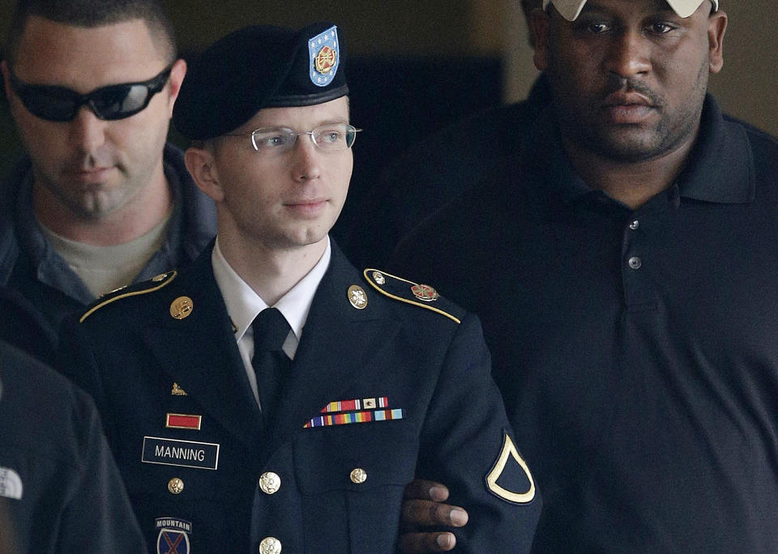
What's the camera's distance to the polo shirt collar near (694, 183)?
198.5 centimeters or so.
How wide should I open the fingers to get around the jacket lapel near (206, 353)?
About 7.3 centimeters across.
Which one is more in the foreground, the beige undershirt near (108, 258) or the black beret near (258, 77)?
The nearer one is the black beret.
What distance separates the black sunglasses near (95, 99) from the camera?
The camera is 196.9 centimeters from the black sunglasses near (95, 99).
